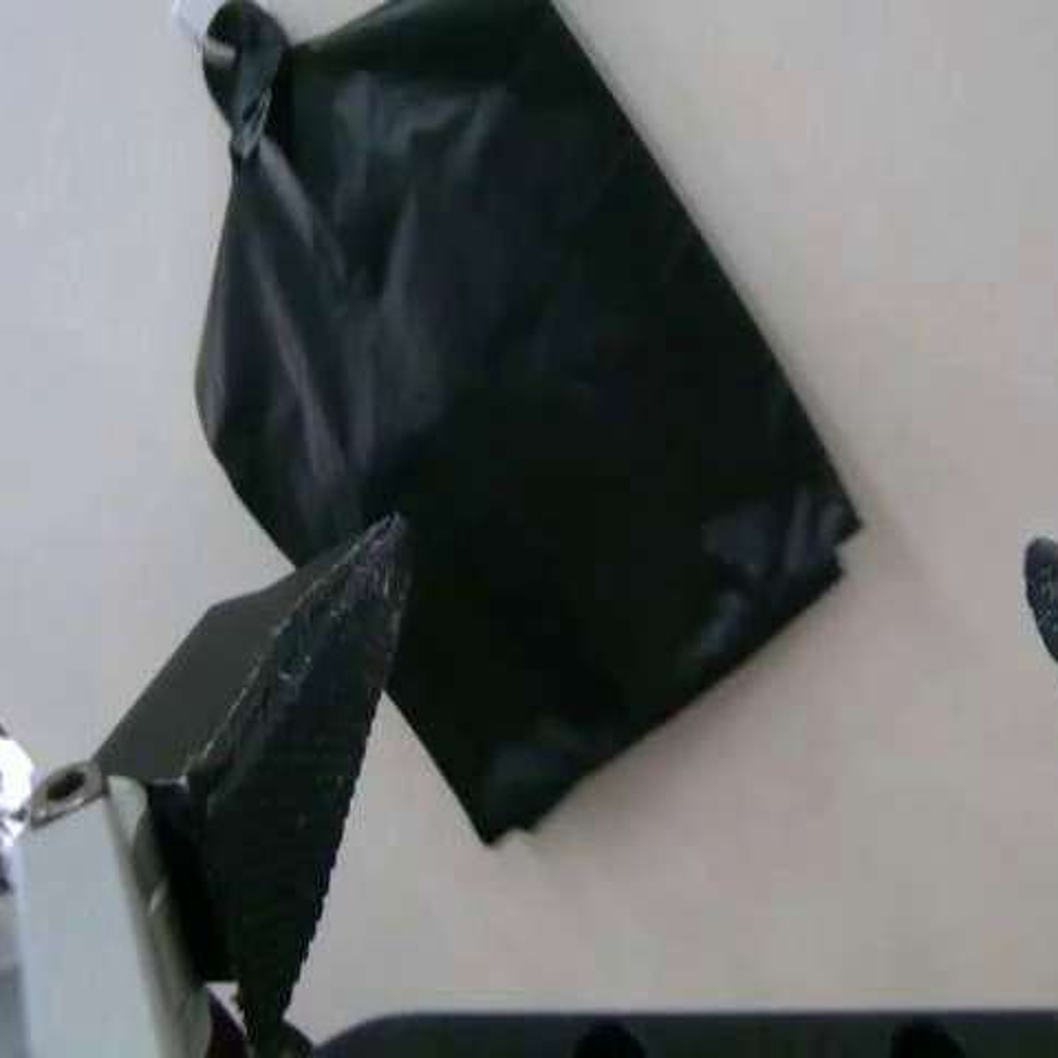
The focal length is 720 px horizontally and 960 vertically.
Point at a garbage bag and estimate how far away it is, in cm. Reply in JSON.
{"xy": [477, 329], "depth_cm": 39.9}
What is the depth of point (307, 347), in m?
0.424
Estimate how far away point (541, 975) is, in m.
0.615
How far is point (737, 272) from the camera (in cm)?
38.7
